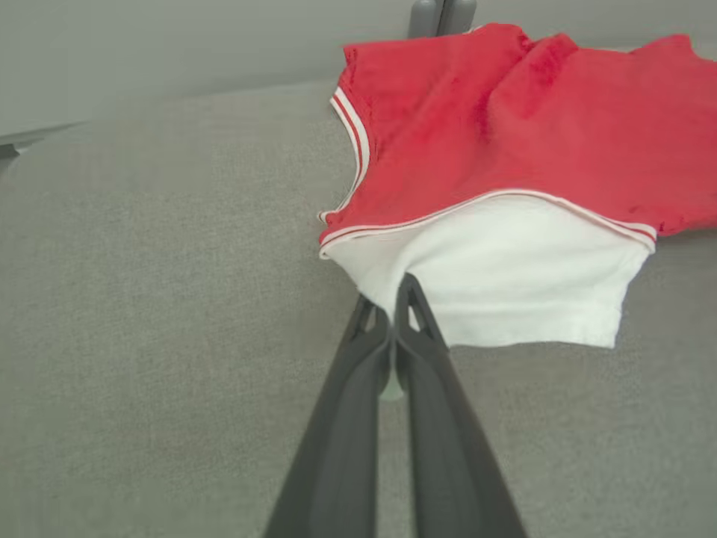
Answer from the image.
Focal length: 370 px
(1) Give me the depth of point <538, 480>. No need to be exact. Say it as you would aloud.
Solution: twenty-three centimetres
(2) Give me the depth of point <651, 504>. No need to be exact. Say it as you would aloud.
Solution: twenty-three centimetres
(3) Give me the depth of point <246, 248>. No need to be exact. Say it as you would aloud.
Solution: twenty-eight centimetres
